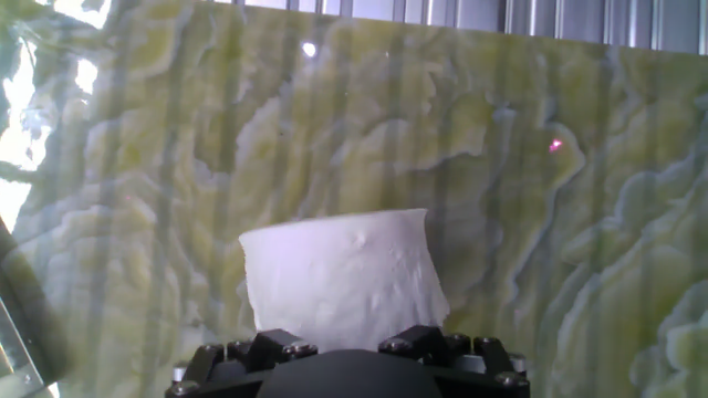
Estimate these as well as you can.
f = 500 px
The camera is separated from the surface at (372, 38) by 375 mm.
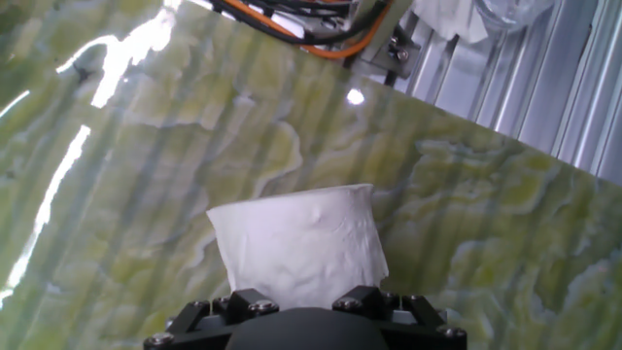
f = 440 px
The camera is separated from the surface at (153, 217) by 354 mm.
